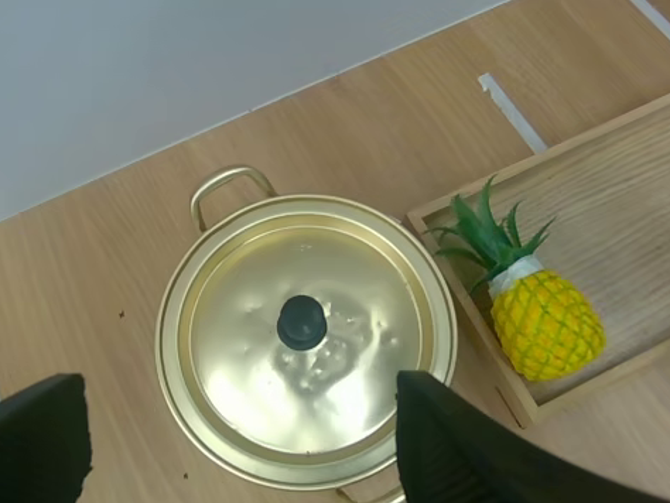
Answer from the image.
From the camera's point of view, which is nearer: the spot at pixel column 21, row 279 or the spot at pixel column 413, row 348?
The spot at pixel column 413, row 348

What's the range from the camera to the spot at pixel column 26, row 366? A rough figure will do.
About 38 cm

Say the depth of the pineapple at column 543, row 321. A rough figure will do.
About 32 cm

